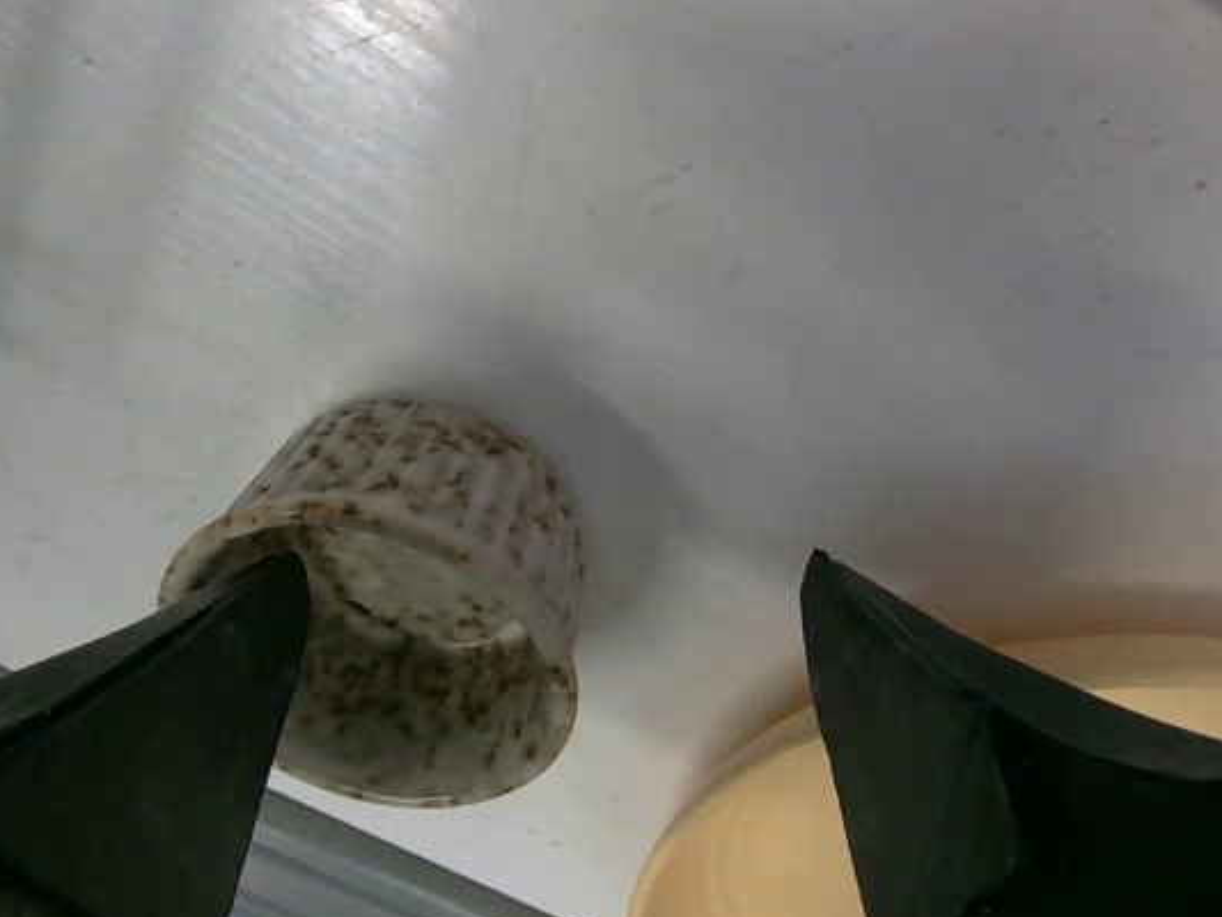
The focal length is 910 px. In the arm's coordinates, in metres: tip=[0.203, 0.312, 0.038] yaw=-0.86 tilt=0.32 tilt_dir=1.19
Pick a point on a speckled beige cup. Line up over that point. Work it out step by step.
Speckled beige cup: pixel (439, 542)
Going straight down, the gripper lands at: (549, 579)
Error right in the picture ≈ -0.013 m
Error up in the picture ≈ 0.017 m
Picture right, in the arm's axes = (cos(yaw), sin(yaw)) = (cos(-0.86), sin(-0.86)) = (0.652, -0.758)
Picture up, in the arm's axes = (-sin(yaw), cos(yaw)) = (0.758, 0.652)
Move = error right × picture right + error up × picture up = -0.013 × (0.652, -0.758) + 0.017 × (0.758, 0.652) = (0.004, 0.021) m
New position = tip + move = (0.203, 0.312) + (0.004, 0.021) = (0.207, 0.333) m
Distance to move = √(0.004² + 0.021²) = 0.021 m
Lined up to begin with (within 0.02 m)? 0.021 ≥ 0.02, so no
